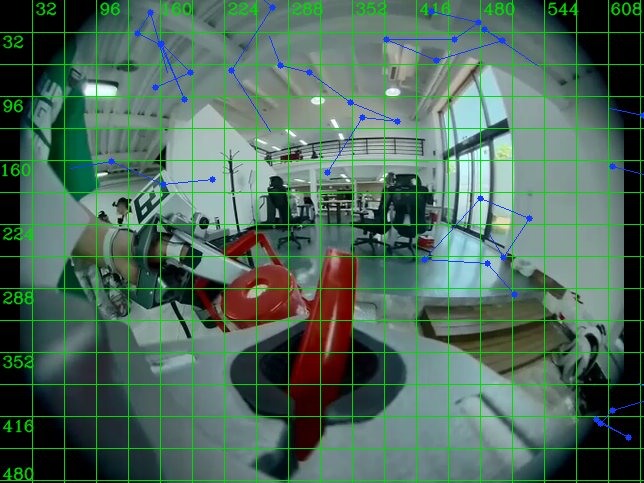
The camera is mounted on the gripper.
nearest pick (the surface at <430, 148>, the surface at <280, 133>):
the surface at <430, 148>
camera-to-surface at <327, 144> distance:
603 cm
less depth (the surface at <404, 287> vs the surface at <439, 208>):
the surface at <404, 287>
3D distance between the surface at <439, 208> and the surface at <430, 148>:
474 cm
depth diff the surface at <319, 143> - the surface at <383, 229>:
407 cm
